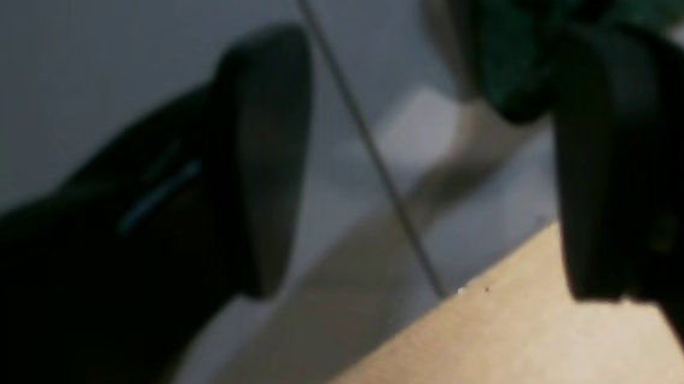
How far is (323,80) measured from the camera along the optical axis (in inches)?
4.92

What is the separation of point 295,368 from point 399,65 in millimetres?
64

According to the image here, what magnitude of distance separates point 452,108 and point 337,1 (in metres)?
0.033

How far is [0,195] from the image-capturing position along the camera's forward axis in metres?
0.114

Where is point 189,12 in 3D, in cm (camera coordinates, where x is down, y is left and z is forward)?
(-3.1, 2.6, 11.5)

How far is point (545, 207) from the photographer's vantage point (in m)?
0.151

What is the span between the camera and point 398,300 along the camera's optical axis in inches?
5.64

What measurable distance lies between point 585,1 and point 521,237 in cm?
5.6

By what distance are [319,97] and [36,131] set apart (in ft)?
0.152

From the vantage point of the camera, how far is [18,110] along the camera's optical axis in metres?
0.111

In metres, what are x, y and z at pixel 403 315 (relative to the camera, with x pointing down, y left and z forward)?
(0.026, -0.014, 0.145)

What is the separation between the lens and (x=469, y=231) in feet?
0.477

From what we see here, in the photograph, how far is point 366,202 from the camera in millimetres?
135

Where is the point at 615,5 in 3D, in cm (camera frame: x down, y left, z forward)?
(-4.2, -6.3, 13.9)

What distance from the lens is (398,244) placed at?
14.0cm

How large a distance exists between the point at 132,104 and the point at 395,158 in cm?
5.0

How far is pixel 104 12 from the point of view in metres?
0.111

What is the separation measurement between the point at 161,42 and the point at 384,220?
5.5 centimetres
